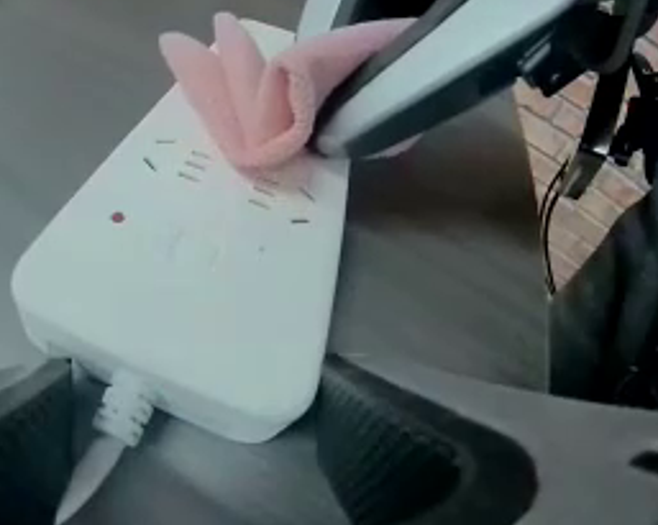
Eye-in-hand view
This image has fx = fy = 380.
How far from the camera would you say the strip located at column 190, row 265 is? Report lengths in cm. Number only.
10.2
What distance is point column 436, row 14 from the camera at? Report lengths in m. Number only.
0.117
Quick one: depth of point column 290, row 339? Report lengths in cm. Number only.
10.3
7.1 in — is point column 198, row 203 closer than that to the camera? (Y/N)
Y
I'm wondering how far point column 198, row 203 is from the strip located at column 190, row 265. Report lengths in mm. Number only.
23
